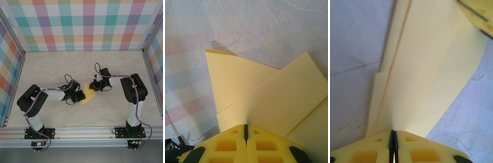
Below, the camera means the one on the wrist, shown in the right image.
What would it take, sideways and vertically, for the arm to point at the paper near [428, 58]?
That's 0.8 inches to the right and 1.6 inches up.

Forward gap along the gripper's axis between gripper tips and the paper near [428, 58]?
0.8 inches or so.

